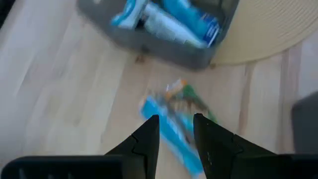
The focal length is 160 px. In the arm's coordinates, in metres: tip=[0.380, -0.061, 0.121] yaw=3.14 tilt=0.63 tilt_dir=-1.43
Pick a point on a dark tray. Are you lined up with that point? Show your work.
Dark tray: at (164, 29)
Where the gripper would land, going straight down: (177, 127)
Error right in the image ≈ -0.014 m
Error up in the image ≈ 0.147 m
Image right, in the arm's axes = (cos(yaw), sin(yaw)) = (cos(3.14), sin(3.14)) = (-1.000, 0.002)
Image up, in the arm's axes = (-sin(yaw), cos(yaw)) = (-0.002, -1.000)
Move = error right × image right + error up × image up = -0.014 × (-1.000, 0.002) + 0.147 × (-0.002, -1.000) = (0.014, -0.147) m
Goal = tip + move = (0.380, -0.061) + (0.014, -0.147) = (0.394, -0.208) m
Length of the move = √(0.014² + (-0.147)²) = 0.148 m
Lined up (within 0.02 m)? 0.148 ≥ 0.02, so no
